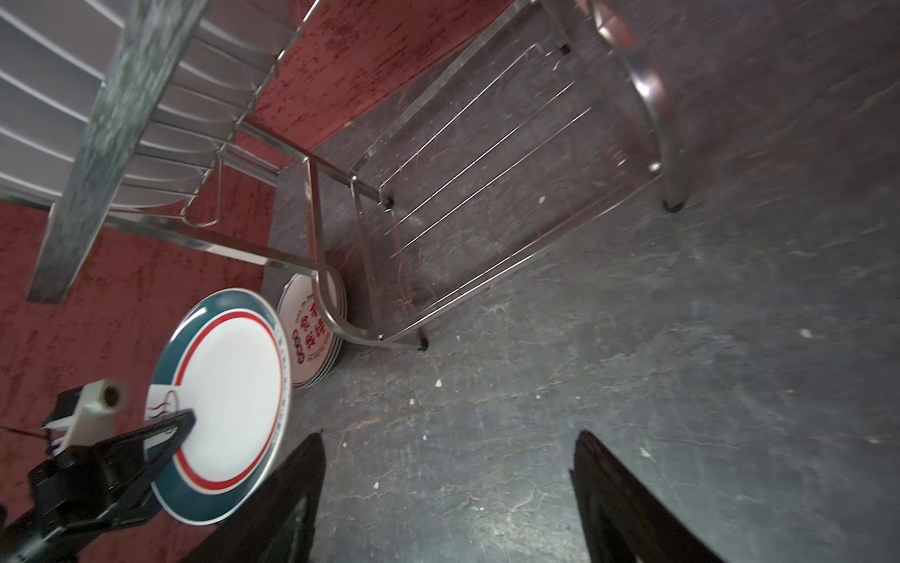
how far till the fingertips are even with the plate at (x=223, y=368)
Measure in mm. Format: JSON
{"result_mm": 190}

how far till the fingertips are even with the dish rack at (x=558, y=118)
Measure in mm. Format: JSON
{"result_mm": 352}

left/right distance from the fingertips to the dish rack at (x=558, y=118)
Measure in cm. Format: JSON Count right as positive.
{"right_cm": 13.2}

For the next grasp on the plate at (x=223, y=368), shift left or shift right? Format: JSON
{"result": "left"}

